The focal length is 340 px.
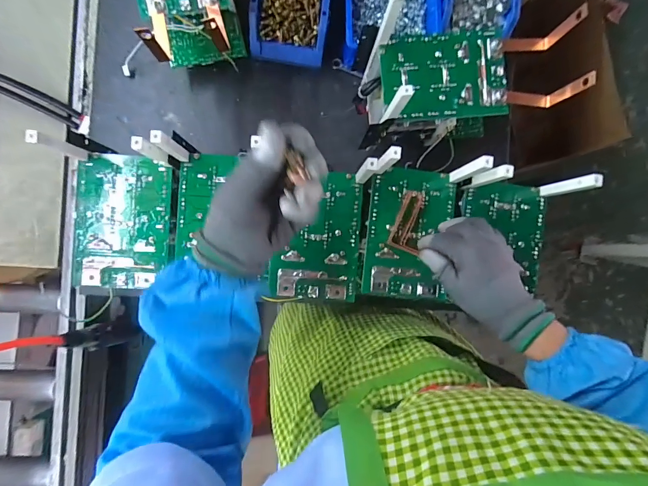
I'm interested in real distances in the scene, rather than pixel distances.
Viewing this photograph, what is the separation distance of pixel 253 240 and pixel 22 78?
534mm

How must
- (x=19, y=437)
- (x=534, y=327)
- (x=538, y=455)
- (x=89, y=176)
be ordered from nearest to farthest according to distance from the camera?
(x=538, y=455)
(x=534, y=327)
(x=89, y=176)
(x=19, y=437)

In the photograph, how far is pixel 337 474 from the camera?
0.212 metres

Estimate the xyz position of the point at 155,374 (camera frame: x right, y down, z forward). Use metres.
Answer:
(-0.150, 0.117, 0.306)

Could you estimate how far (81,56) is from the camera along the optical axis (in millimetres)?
558

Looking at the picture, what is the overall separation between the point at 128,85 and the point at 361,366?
0.559 metres

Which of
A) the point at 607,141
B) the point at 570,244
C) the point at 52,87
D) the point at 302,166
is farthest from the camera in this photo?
the point at 570,244

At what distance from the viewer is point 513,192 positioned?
0.457 m

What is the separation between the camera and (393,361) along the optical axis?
0.448 metres

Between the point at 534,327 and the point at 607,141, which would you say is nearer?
the point at 534,327

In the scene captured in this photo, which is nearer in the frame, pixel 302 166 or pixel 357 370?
pixel 302 166

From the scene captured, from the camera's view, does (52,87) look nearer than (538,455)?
No

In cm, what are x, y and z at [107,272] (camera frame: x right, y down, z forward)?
(-27.2, 3.7, 43.3)

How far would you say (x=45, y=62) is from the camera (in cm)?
55.0

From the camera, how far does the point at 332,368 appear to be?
0.475 m

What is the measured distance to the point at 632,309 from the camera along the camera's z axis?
1.350m

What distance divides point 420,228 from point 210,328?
0.286m

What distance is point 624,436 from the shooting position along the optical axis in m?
0.199

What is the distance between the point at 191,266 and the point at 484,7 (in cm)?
57.0

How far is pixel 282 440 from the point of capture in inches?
18.53

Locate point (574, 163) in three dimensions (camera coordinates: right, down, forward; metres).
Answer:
(0.987, -0.314, 1.354)

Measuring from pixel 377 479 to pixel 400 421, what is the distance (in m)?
0.044

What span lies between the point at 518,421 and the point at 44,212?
68.9 centimetres
